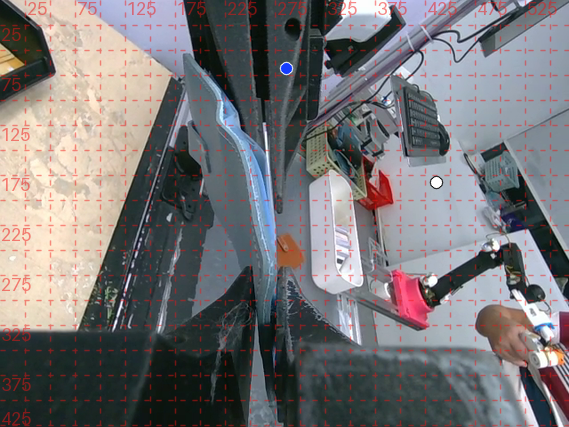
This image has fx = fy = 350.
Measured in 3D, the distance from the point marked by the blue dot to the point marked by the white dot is 3.40 meters.
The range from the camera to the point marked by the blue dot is 0.15 meters.
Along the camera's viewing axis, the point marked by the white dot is 3.24 meters out.
